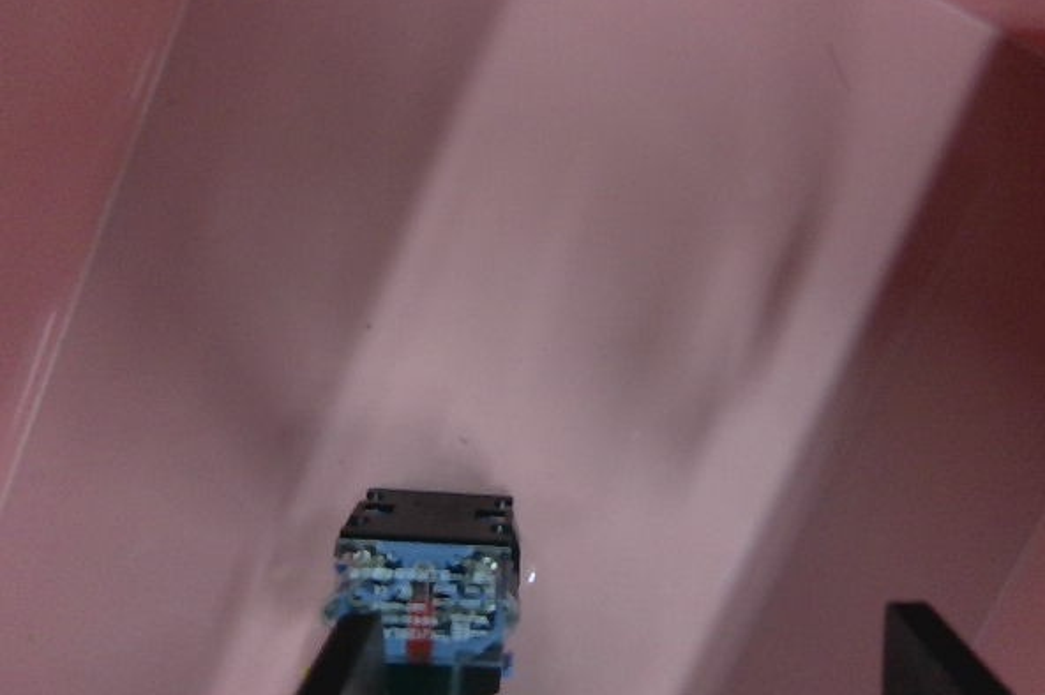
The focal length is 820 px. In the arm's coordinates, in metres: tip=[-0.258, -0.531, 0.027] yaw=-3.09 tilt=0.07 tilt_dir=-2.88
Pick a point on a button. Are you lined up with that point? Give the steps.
Button: pixel (428, 582)
Where the gripper would land: (613, 570)
Offset right in the image ≈ -0.038 m
Offset up in the image ≈ 0.012 m
Image right, in the arm's axes = (cos(yaw), sin(yaw)) = (cos(-3.09), sin(-3.09)) = (-0.999, -0.052)
Image up, in the arm's axes = (-sin(yaw), cos(yaw)) = (0.052, -0.999)
Move = offset right · image right + offset up · image up = -0.038 · (-0.999, -0.052) + 0.012 · (0.052, -0.999) = (0.039, -0.010) m
Target = tip + move = (-0.258, -0.531) + (0.039, -0.010) = (-0.219, -0.541) m
Distance to move = √(0.039² + (-0.010)²) = 0.040 m
Lined up (within 0.02 m)? 0.040 ≥ 0.02, so no
